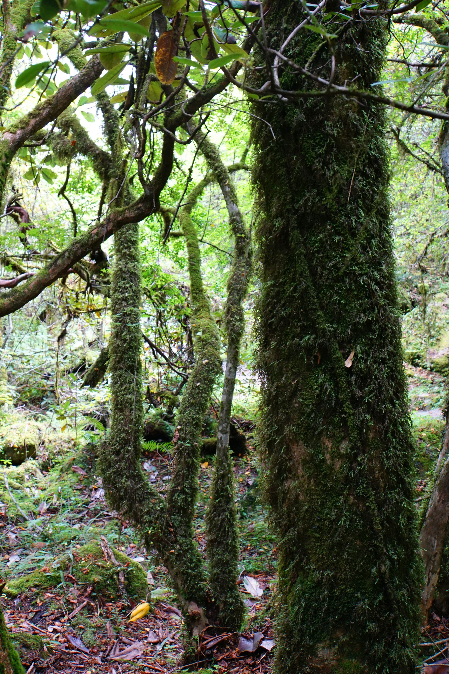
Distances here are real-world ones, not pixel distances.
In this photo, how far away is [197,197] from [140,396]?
105 inches

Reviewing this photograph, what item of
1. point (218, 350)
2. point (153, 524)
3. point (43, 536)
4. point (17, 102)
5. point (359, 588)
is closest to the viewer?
point (359, 588)

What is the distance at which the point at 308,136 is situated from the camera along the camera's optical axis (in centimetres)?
170

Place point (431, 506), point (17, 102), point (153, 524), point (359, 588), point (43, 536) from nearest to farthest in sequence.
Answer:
point (359, 588) < point (431, 506) < point (153, 524) < point (43, 536) < point (17, 102)

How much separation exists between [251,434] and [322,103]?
4.99 metres

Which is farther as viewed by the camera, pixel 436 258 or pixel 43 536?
pixel 436 258

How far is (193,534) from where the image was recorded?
10.1ft

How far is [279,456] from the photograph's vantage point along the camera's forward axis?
1695 mm

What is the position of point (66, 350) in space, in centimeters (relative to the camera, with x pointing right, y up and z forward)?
(-267, -23, 802)

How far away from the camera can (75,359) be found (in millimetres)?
7987

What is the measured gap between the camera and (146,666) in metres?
3.06

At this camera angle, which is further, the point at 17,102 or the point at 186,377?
the point at 17,102

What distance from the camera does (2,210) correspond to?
130 inches

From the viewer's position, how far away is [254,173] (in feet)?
6.26

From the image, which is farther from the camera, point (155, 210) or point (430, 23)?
point (430, 23)

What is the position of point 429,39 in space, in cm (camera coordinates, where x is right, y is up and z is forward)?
(211, 305, 483)

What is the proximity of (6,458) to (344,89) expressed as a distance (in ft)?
23.0

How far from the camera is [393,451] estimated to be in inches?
62.3

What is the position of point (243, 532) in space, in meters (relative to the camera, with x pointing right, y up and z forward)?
(0.20, -2.03, 4.95)

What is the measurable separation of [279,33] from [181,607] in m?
3.10

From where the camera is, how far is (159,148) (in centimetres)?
473

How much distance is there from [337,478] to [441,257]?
20.2 feet

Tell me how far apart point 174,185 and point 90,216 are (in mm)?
1696
